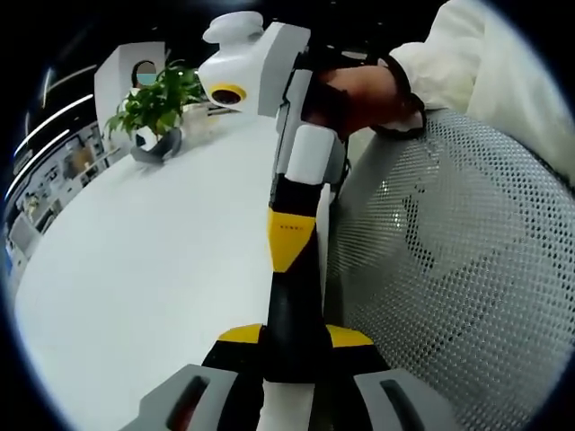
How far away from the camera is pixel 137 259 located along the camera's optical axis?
0.173m

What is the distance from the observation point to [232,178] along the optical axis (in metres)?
0.312

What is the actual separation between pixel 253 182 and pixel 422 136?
24.9 centimetres

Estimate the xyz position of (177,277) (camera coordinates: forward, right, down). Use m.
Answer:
(0.161, -0.121, 0.048)

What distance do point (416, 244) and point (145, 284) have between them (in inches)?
10.17

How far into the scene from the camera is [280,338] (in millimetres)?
97

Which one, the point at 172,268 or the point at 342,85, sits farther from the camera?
the point at 172,268

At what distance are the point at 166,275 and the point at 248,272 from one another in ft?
0.305

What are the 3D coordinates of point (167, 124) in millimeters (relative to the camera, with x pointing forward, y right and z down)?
(419, -401, -326)

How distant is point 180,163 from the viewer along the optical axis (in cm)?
40.1

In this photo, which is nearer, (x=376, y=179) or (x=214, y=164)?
(x=376, y=179)

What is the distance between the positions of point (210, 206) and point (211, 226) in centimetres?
4.6

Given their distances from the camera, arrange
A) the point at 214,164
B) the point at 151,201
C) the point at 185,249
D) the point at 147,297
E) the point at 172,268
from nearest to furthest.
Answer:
the point at 147,297 < the point at 172,268 < the point at 185,249 < the point at 151,201 < the point at 214,164

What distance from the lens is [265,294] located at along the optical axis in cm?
15.3

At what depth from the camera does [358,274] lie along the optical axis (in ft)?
0.544

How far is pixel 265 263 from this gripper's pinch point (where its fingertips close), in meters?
0.063

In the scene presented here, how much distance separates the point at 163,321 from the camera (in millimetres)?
125

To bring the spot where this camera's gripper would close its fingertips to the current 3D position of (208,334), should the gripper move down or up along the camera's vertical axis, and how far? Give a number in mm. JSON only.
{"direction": "down", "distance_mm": 33}

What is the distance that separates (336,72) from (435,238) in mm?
128

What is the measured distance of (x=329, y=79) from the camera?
84 millimetres

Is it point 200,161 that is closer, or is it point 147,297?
point 147,297

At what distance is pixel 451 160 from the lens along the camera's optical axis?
10.4 centimetres

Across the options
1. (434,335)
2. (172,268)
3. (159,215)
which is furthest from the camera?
(159,215)

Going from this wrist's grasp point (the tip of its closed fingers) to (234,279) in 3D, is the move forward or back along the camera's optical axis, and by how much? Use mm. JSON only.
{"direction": "forward", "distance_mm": 39}

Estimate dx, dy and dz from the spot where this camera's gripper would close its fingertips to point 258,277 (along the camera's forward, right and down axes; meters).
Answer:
(0.042, -0.032, -0.008)

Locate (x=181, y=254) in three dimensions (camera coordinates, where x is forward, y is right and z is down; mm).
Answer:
(184, -130, 28)

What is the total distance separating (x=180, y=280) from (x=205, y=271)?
0.029 meters
